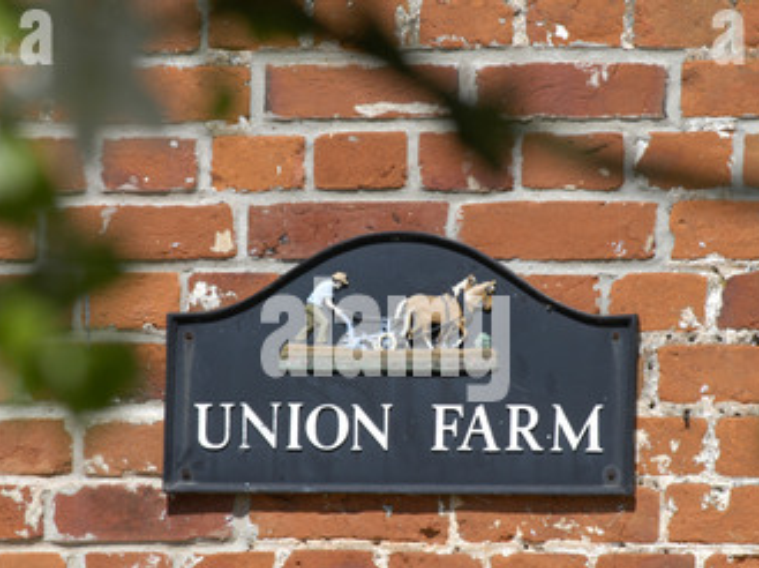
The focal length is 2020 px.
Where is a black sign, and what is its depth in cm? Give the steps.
Location: (400, 382)
Opposite edges: (169, 382), (635, 382)
Size in pixels = 635 − 169 = 466 px
Real size ≈ 52.1 cm
Depth = focal length × real size / size in pixels = 2020 × 52.1 / 466 = 225.8 cm
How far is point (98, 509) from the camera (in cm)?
227.0
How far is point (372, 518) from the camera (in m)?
2.256
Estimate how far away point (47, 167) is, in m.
1.209
